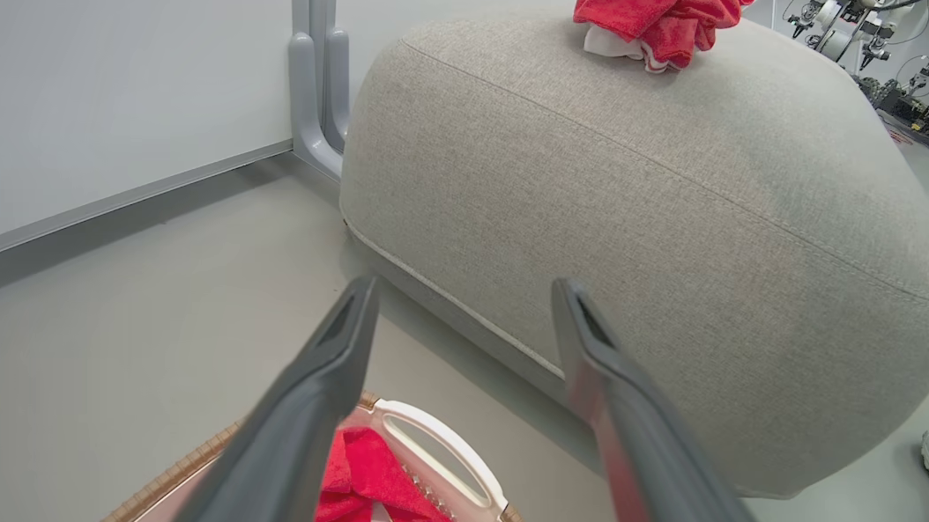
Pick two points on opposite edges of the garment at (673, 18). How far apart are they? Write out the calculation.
Physical size ≈ 14.6 cm
Opposite edges: (574, 18), (739, 18)
Size in the image = 739 − 574 = 165 px
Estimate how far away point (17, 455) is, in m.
0.356
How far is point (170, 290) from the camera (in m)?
0.515
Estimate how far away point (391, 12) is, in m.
0.708
